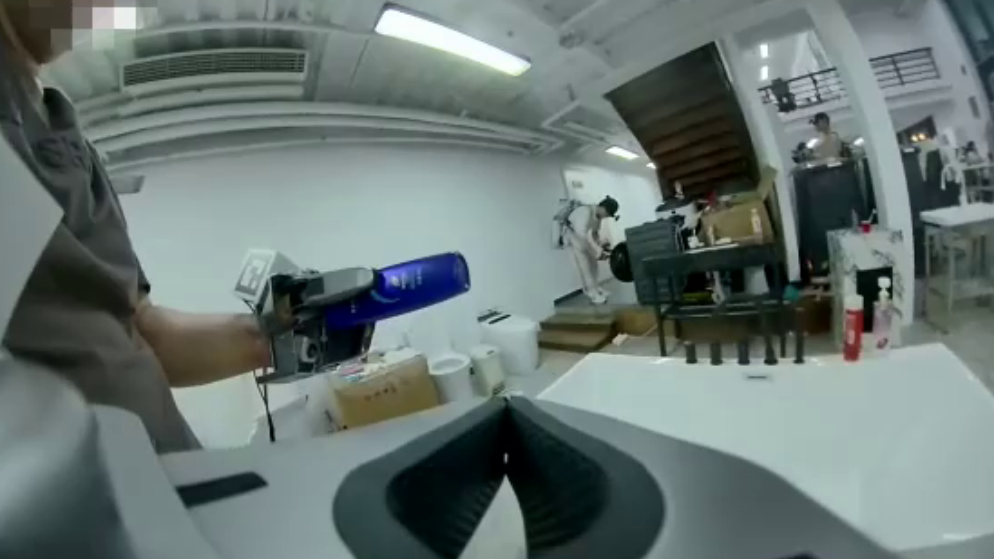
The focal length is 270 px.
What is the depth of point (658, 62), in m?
2.130
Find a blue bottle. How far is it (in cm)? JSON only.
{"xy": [415, 284], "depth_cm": 27.2}
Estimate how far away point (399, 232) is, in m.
2.457
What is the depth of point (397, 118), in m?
2.135
